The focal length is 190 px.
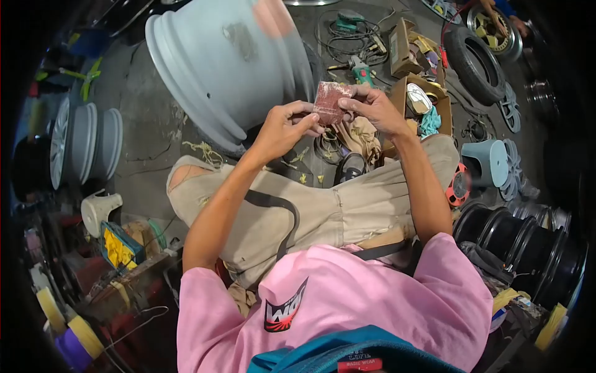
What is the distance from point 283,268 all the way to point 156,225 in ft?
2.692

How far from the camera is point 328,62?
0.681 meters

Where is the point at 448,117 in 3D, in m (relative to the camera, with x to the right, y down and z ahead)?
(0.629, -0.331, 0.598)

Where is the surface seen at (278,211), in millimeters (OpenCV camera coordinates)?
(-55, 39, 417)

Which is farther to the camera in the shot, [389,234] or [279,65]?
[389,234]

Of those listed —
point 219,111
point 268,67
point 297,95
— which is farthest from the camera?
point 297,95

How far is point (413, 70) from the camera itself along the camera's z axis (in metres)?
0.574

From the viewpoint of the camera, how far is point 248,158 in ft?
0.962

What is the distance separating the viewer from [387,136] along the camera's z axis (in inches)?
12.66

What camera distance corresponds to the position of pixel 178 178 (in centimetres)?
32.5

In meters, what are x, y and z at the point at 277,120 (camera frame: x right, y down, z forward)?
(-0.042, -0.118, 0.289)

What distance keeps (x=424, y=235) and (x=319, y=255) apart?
0.222 m

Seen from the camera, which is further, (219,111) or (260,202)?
(260,202)

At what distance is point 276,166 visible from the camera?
0.730 m

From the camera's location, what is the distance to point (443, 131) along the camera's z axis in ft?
2.031

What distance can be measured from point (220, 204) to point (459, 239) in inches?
43.52

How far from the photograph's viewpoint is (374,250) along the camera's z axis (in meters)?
0.392

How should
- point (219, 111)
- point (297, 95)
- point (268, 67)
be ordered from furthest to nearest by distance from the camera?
point (297, 95) → point (219, 111) → point (268, 67)

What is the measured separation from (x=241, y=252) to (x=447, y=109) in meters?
0.933

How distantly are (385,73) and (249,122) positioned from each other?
0.694 metres

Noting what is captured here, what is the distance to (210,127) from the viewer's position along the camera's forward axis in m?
0.317

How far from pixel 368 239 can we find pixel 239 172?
28.1cm

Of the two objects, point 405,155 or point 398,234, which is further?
point 398,234
